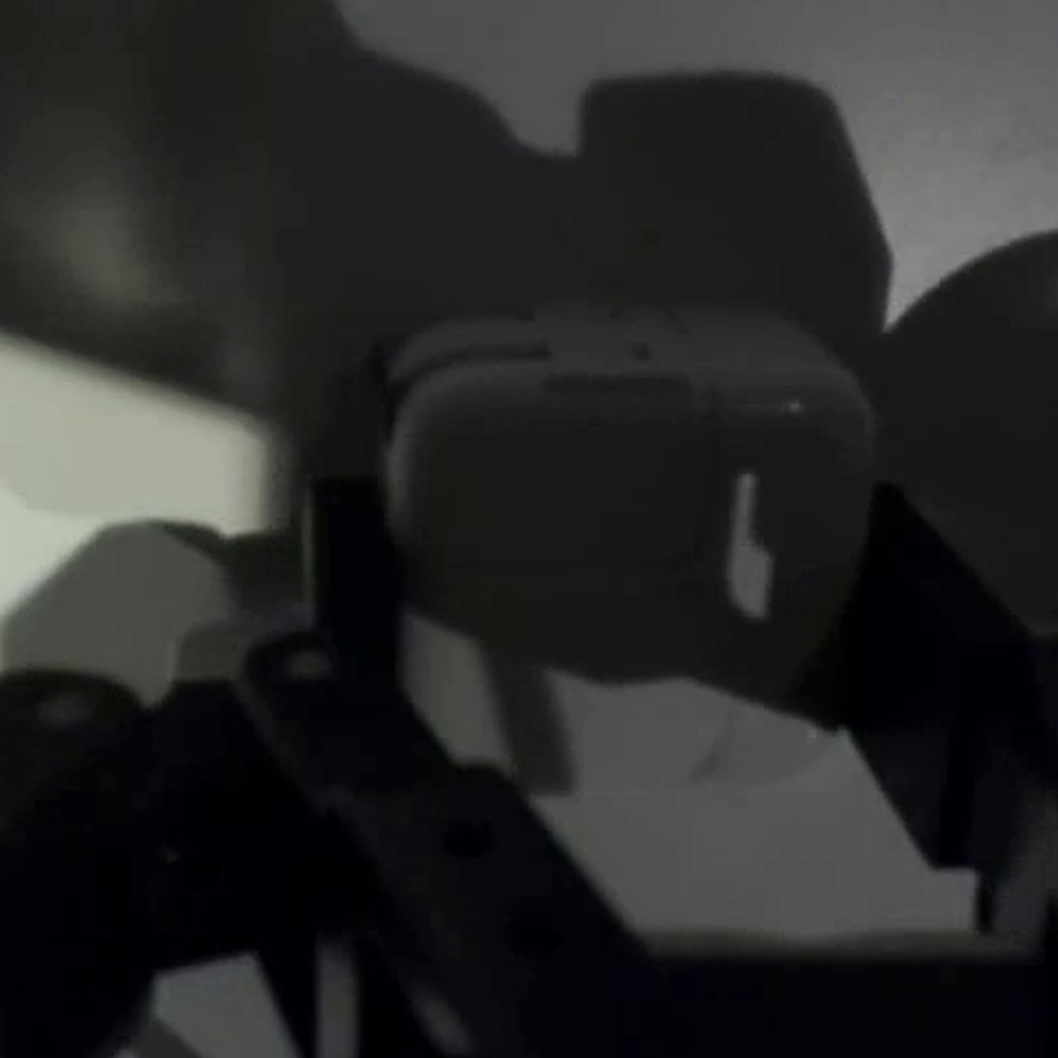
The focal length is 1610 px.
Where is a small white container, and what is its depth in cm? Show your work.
Location: (571, 508)
Edge pixels: (388, 455), (868, 528)
Size in the image = sqrt((868 - 388)**2 + (528 - 455)**2) = 486 px
Real size ~ 4.5 cm
Distance = focal length * real size / size in the image = 1610 * 4.5 / 486 = 14.9 cm
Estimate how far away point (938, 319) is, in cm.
17.2
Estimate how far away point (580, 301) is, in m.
0.170
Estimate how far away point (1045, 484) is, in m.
0.179
